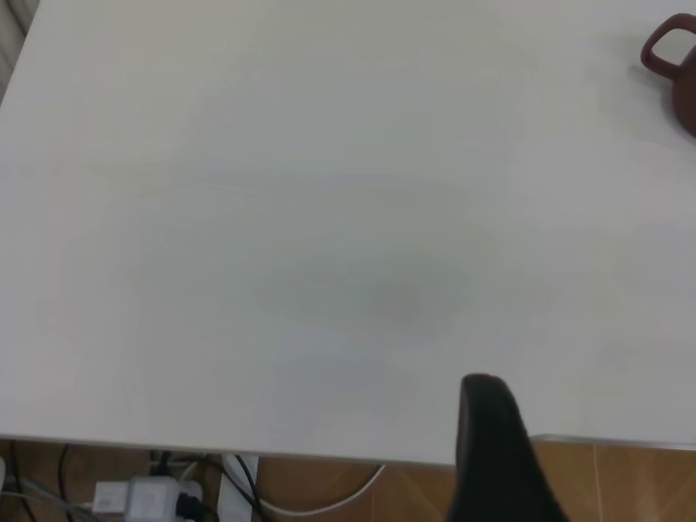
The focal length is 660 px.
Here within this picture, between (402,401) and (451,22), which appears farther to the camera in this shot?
(451,22)

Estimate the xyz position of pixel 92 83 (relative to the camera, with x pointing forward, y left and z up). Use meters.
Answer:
(0.581, 0.227, 0.161)

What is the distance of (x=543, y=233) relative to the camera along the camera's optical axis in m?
0.522

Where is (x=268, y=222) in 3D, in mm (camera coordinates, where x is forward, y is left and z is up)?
(525, 69, 37)

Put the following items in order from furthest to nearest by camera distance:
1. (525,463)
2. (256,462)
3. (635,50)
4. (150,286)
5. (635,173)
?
(256,462) → (635,50) → (635,173) → (150,286) → (525,463)

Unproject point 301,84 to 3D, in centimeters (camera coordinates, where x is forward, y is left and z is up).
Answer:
(58.2, 4.7, 16.1)

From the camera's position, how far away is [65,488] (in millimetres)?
1235

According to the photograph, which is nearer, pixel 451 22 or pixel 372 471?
pixel 451 22

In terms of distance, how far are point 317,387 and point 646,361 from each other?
0.235 metres

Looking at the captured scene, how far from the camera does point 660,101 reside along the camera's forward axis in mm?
576

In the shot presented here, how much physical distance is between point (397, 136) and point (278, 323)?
191 millimetres

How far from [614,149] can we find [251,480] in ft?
3.048

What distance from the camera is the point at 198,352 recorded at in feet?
1.574

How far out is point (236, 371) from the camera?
18.66 inches

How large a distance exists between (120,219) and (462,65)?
0.320 metres

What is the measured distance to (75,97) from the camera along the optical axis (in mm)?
574

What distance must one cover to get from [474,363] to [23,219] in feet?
1.192

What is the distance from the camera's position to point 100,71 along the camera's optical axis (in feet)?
1.923

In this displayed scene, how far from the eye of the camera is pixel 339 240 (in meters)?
0.518

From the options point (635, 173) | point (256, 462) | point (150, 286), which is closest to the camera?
point (150, 286)

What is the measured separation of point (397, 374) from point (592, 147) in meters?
0.256

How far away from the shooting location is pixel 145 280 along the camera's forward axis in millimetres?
503

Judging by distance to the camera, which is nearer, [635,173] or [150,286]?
[150,286]
